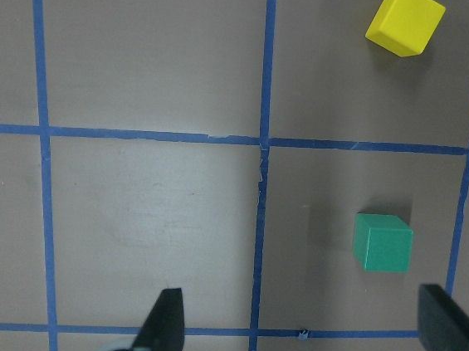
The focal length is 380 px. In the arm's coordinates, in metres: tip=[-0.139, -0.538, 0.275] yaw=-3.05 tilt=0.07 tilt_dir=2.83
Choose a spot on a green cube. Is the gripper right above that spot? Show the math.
Green cube: at (383, 242)
Where the gripper would land: (264, 172)
Error right in the picture ≈ 0.122 m
Error up in the picture ≈ -0.070 m
Picture right, in the arm's axes = (cos(yaw), sin(yaw)) = (cos(-3.05), sin(-3.05)) = (-0.996, -0.091)
Picture up, in the arm's axes = (-sin(yaw), cos(yaw)) = (0.091, -0.996)
Move = error right · picture right + error up · picture up = 0.122 · (-0.996, -0.091) + (-0.070) · (0.091, -0.996) = (-0.128, 0.059) m
Goal = tip + move = (-0.139, -0.538) + (-0.128, 0.059) = (-0.267, -0.479) m
Distance to move = √((-0.128)² + 0.059²) = 0.141 m
Lined up (within 0.02 m)? 0.141 ≥ 0.02, so no
